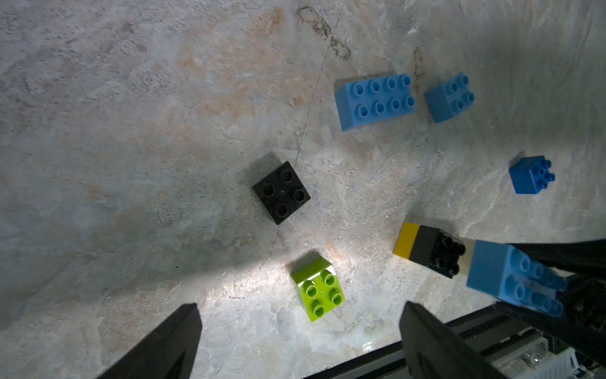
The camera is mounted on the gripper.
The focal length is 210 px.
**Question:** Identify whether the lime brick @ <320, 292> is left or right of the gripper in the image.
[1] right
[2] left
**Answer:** [1]

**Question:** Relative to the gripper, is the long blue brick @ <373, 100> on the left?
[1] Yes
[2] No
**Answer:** [2]

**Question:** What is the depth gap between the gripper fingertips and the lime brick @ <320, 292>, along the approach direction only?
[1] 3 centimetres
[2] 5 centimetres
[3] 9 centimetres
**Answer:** [2]

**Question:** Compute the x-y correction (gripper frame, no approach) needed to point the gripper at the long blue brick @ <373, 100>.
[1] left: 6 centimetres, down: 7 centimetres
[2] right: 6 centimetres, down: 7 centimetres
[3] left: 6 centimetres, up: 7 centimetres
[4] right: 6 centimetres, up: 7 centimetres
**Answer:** [4]

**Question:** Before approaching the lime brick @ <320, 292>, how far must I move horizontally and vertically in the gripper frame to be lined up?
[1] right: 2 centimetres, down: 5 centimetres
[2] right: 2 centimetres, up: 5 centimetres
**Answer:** [1]

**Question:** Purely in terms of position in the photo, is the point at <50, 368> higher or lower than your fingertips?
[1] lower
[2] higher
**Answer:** [1]

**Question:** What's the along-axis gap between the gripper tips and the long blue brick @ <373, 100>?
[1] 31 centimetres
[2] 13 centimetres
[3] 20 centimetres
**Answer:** [2]

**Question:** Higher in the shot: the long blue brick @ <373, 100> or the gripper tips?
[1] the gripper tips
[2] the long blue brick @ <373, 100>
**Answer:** [2]

